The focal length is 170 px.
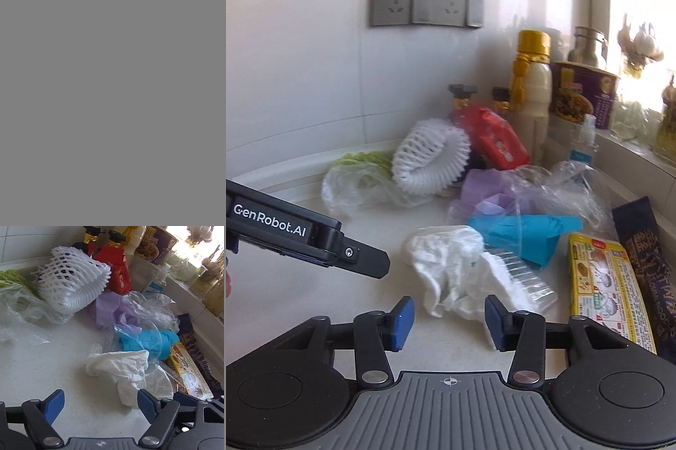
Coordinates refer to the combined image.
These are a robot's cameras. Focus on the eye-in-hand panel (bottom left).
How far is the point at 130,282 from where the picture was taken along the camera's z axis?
28.9 centimetres

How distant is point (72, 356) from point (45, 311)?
0.067m

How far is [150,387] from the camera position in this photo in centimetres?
18.8

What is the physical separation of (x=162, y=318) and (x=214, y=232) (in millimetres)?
296

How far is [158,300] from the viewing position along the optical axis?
0.281 metres

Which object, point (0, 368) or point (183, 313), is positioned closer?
point (0, 368)

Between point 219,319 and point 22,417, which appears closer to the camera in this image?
point 22,417

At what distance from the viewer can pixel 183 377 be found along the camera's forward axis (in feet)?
0.784

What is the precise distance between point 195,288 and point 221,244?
15.0cm

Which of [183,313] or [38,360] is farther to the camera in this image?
[183,313]

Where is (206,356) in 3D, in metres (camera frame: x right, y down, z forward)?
(0.223, 0.039, 0.347)

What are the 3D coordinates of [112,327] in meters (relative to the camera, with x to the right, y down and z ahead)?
(0.000, -0.017, 0.254)

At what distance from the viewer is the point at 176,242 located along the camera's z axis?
12.98 inches

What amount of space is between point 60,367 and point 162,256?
0.340 metres

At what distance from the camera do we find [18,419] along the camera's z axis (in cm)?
7.4

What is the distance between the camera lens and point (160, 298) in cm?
28.1

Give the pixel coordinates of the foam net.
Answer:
(70, 279)

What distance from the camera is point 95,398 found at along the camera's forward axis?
17.6 cm
